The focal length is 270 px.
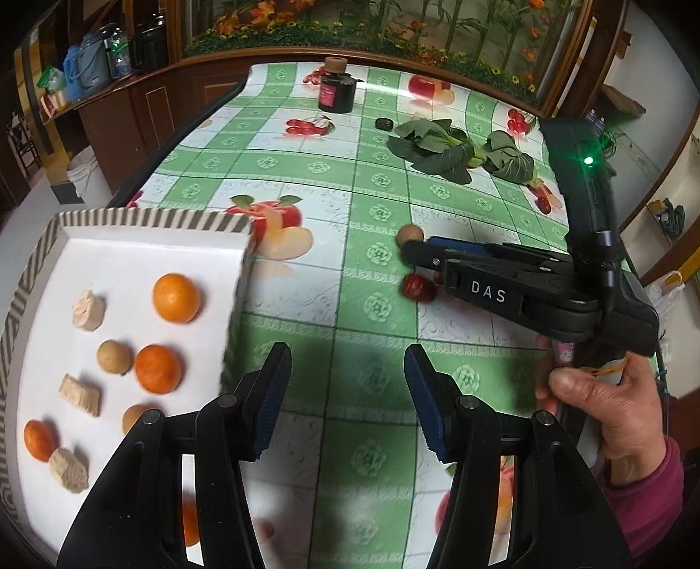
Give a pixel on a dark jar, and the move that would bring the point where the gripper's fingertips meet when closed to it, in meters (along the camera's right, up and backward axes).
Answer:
(334, 91), offset (-0.018, 0.325, -0.196)

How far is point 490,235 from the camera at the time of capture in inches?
9.97

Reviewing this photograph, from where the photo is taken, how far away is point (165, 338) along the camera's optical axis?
0.150 meters

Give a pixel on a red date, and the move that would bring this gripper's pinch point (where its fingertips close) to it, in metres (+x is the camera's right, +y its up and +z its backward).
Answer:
(416, 286), offset (0.051, 0.034, -0.061)

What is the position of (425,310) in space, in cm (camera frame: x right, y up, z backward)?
(5.9, -1.8, -19.6)

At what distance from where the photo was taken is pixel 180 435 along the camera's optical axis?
2.50 inches

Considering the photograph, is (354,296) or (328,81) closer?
(354,296)

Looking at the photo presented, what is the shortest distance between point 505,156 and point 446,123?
101 mm

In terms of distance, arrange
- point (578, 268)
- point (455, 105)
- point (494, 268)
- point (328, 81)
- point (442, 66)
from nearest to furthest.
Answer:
point (578, 268) → point (494, 268) → point (328, 81) → point (455, 105) → point (442, 66)

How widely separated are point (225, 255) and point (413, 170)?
23.0 centimetres

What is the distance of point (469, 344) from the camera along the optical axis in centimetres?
18.6

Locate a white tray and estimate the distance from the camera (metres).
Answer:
[127, 245], 0.176 metres

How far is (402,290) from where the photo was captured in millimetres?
197

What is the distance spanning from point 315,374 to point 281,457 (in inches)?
2.24

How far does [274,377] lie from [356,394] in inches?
3.15

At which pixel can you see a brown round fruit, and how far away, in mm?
(410, 233), 210 mm

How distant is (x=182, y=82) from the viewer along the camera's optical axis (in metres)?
0.799

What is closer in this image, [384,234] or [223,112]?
[384,234]

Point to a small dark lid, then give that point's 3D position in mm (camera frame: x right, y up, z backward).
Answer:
[385,124], at (55, 231, -336)

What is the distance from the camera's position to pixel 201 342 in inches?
6.12

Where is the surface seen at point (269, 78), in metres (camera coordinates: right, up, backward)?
(-0.150, 0.403, -0.393)

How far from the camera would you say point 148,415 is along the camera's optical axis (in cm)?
6.2
